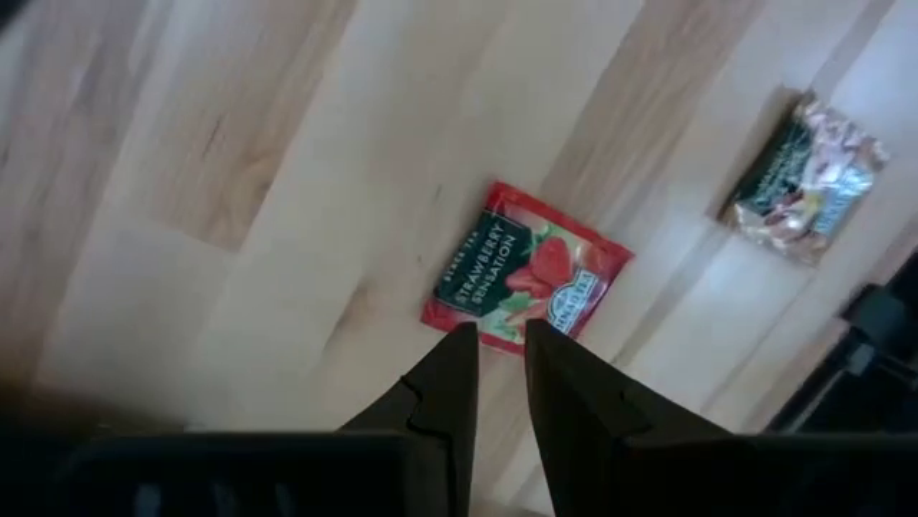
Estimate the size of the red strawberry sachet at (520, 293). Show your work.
Actual size ~ 6.6 cm
Opposite edges: (491, 345), (565, 216)
Size in pixels = sqrt((565 - 491)**2 + (345 - 216)**2) = 149 px
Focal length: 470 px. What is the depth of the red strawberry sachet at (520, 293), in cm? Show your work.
Depth = focal length * actual size / size in pixels = 470 * 6.6 / 149 = 20.8 cm
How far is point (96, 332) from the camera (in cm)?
16.2
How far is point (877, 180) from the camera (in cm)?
23.9
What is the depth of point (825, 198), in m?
0.233
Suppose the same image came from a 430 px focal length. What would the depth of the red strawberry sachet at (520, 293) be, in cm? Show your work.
Depth = focal length * actual size / size in pixels = 430 * 6.6 / 149 = 19.0 cm
